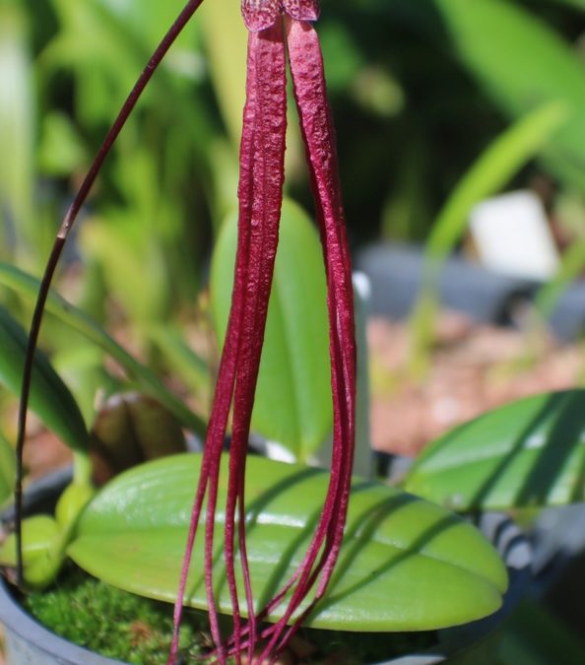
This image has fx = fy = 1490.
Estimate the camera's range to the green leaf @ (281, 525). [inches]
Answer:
12.9
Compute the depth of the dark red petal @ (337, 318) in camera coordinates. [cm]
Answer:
30.0
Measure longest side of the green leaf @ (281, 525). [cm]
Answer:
9.2
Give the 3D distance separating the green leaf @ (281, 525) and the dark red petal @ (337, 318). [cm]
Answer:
5.4
